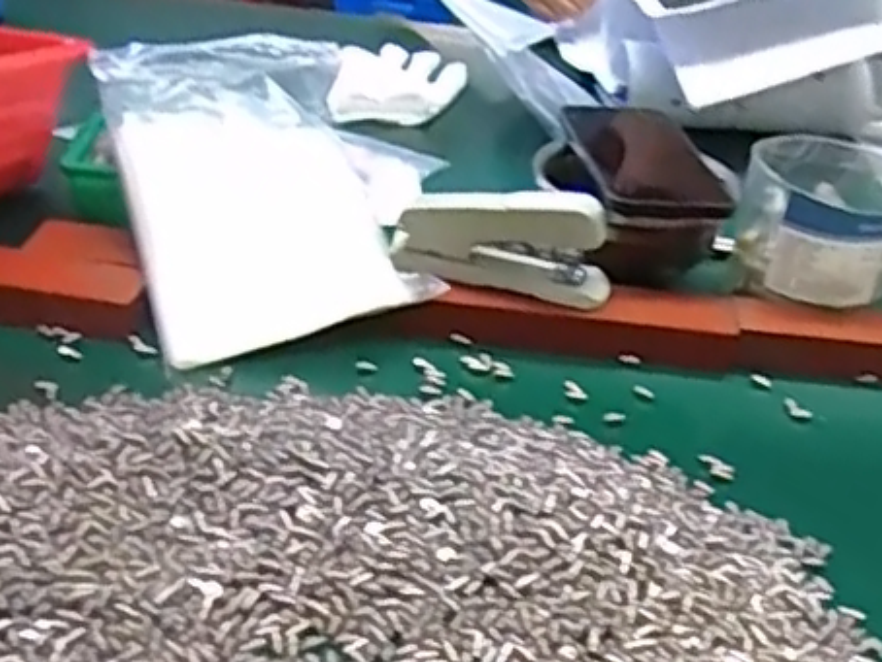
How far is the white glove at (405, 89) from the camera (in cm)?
94.4
